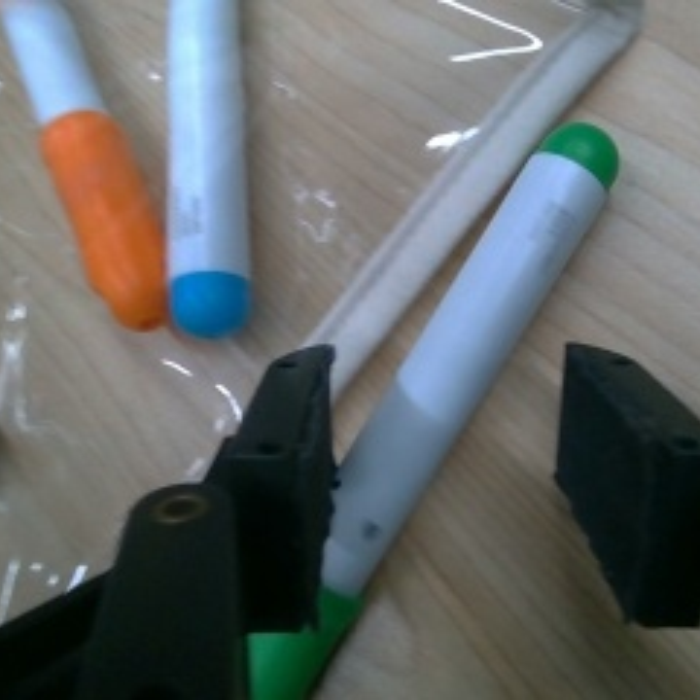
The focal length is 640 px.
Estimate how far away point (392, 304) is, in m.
0.116
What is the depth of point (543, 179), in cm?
10.5
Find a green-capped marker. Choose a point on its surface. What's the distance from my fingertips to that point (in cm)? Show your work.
Where the fingertips would meet: at (442, 386), depth ≈ 11.2 cm
Green-capped marker: at (491, 293), depth ≈ 10.5 cm
Forward = object depth - fingertip depth = 10.5 - 11.2 = -0.7 cm
Right of the fingertips ≈ 0.8 cm
Down from the fingertips ≈ -1.6 cm
Straight-line distance = √(forward² + right² + down²) = √((-0.7)² + 0.8² + (-1.6)²) = 1.9 cm
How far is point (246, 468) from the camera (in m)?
0.067
